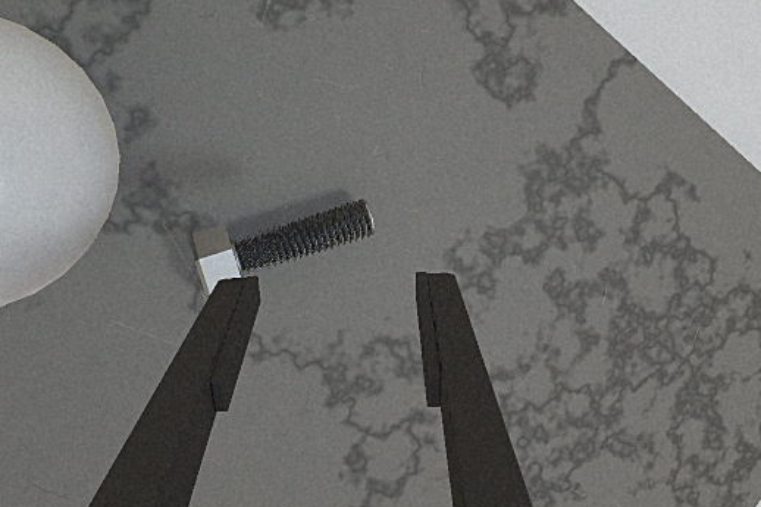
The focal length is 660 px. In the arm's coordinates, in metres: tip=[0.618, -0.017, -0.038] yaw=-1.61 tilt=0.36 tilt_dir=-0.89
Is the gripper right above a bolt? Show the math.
Bolt: at (278, 244)
Spot straight below the gripper: (297, 232)
Error right in the picture ≈ -0.006 m
Error up in the picture ≈ -0.002 m
Picture right, in the arm's axes = (cos(yaw), sin(yaw)) = (cos(-1.61), sin(-1.61)) = (-0.039, -0.999)
Picture up, in the arm's axes = (-sin(yaw), cos(yaw)) = (0.999, -0.039)
Move = error right × picture right + error up × picture up = -0.006 × (-0.039, -0.999) + (-0.002) × (0.999, -0.039) = (-0.002, 0.006) m
New position = tip + move = (0.618, -0.017) + (-0.002, 0.006) = (0.616, -0.011) m
Length of the move = √((-0.002)² + 0.006²) = 0.006 m
Lined up (within 0.02 m)? 0.006 < 0.02, so yes
